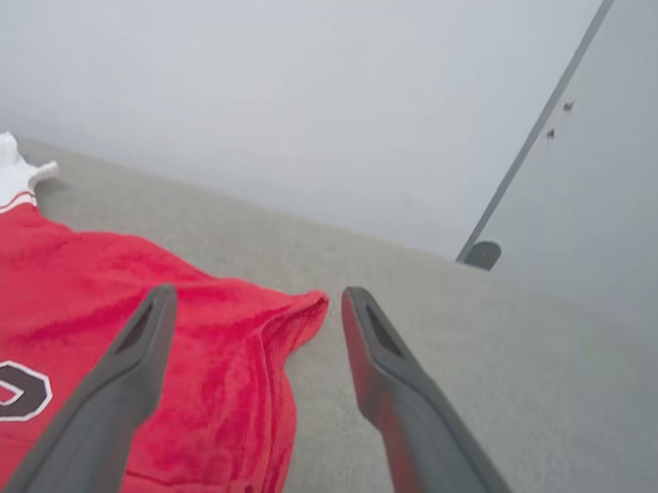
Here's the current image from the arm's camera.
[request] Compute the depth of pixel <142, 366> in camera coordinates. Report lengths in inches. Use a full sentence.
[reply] The z-distance from the camera to pixel <142, 366> is 3.1 in.
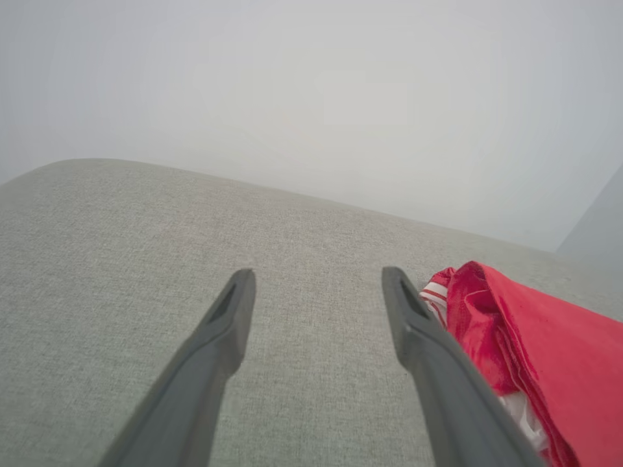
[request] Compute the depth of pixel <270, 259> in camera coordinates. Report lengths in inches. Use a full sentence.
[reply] The z-distance from the camera to pixel <270, 259> is 11.0 in.
